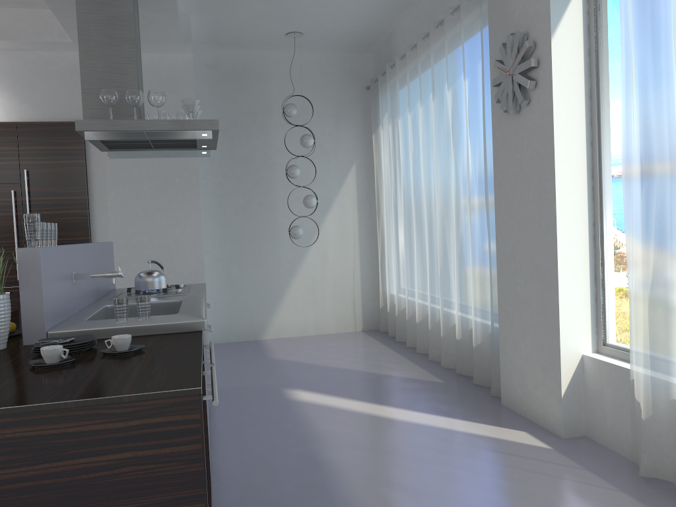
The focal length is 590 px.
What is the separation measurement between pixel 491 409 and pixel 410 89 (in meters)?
3.25

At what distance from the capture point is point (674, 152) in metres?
2.70

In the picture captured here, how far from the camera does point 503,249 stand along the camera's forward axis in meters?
4.10

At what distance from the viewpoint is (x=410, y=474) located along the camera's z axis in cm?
312

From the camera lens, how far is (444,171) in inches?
205

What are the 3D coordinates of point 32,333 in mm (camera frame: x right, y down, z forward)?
(-1409, 366, 2696)

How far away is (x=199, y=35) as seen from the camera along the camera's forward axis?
253 inches

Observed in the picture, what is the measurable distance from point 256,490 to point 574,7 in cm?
325

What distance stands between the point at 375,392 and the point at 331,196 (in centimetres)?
325

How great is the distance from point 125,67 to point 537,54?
9.03 ft

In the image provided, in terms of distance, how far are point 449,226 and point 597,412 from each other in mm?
2189

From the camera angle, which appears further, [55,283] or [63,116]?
[63,116]

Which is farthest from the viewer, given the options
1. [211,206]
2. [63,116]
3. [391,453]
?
[211,206]

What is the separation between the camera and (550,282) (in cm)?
356

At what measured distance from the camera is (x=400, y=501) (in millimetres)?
2815

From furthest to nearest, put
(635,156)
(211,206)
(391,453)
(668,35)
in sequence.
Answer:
(211,206), (391,453), (635,156), (668,35)

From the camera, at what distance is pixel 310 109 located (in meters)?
7.25

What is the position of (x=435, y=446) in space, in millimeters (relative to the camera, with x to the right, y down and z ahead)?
(580, 1151, 3489)

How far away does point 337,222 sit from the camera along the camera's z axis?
7368 millimetres

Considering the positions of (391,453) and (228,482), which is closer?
(228,482)

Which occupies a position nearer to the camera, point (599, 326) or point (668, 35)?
point (668, 35)

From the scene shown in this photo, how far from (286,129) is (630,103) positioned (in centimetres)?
479

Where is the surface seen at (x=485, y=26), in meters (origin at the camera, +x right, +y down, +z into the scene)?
(1.08, -1.66, 4.27)
